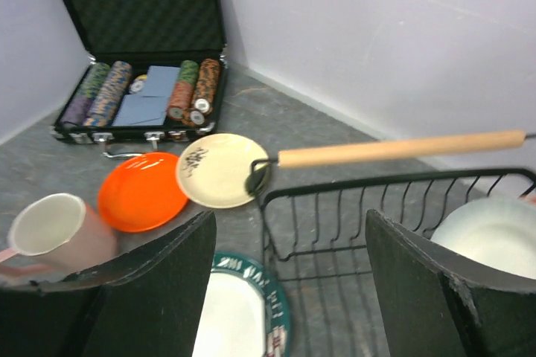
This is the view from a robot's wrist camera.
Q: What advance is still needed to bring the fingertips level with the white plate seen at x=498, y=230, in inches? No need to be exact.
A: 4 in
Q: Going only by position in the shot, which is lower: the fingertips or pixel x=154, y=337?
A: pixel x=154, y=337
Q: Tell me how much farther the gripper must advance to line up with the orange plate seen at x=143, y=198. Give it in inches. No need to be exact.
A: 9 in
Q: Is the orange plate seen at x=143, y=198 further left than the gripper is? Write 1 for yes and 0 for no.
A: 1
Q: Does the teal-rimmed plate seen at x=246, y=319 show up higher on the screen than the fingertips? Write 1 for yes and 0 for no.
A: 0
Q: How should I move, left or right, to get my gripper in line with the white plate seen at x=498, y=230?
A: right
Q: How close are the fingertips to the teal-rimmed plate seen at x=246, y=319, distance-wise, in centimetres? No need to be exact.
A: 32 cm
